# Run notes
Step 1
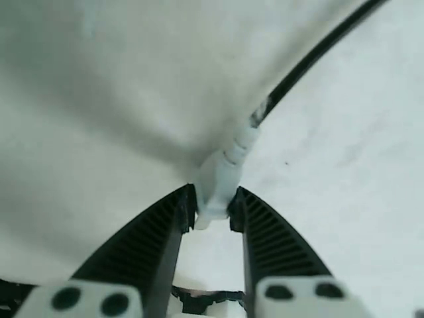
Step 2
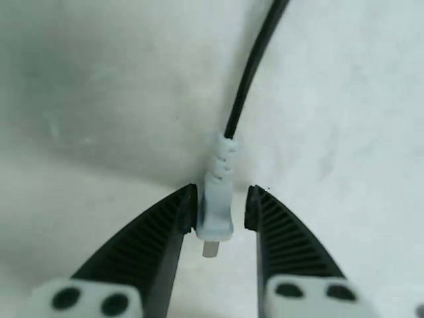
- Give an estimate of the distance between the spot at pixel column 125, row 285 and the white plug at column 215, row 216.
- Approximately 5.4 cm.
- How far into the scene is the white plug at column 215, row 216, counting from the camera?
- Approximately 12.7 cm.
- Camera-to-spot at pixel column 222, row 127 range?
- Approximately 11.3 cm.
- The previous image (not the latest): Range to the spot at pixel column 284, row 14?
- Approximately 8.4 cm.
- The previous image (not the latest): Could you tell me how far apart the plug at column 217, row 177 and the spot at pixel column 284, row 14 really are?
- Approximately 6.3 cm.
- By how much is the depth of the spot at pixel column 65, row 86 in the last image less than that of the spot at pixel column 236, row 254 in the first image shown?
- 8.3 cm.
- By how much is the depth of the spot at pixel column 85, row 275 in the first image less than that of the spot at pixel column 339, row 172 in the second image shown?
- 4.3 cm.
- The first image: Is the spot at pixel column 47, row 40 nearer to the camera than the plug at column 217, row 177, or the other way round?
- The spot at pixel column 47, row 40.
